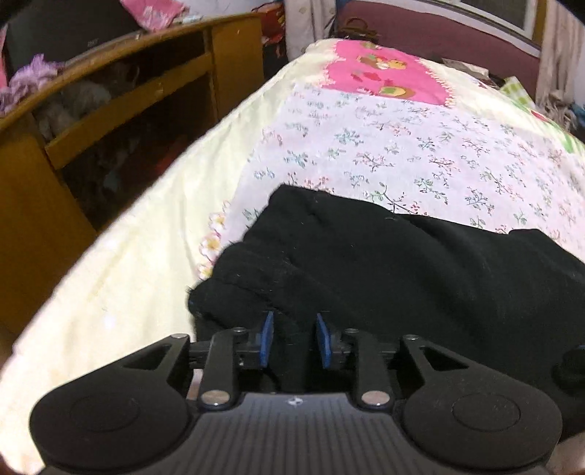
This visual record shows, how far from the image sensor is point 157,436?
0.042 m

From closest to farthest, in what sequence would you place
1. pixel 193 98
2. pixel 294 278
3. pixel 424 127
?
pixel 294 278 → pixel 424 127 → pixel 193 98

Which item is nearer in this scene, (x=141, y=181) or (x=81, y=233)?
(x=81, y=233)

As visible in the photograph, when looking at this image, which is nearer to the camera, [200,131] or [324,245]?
[324,245]

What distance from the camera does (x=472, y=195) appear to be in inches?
11.49

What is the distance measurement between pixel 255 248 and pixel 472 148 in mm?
417

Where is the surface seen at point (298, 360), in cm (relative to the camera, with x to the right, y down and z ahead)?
(0.2, 5.9, 13.9)

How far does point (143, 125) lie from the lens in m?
0.895

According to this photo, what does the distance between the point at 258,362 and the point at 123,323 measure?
148 millimetres

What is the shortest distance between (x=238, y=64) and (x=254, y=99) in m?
0.639

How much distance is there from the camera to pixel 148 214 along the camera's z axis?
0.775 feet

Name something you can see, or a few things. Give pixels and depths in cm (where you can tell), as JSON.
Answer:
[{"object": "floral bedspread", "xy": [402, 145], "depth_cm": 35.0}, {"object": "dark red headboard", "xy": [438, 29]}, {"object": "black pants", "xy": [384, 263]}]

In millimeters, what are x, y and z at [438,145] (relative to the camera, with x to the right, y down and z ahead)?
(227, -168, 357)

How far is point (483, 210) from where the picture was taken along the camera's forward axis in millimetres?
276

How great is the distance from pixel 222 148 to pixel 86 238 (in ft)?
1.853

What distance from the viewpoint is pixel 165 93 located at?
0.620 m

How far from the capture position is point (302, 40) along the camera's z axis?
57.78 inches

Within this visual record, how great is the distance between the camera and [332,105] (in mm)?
427
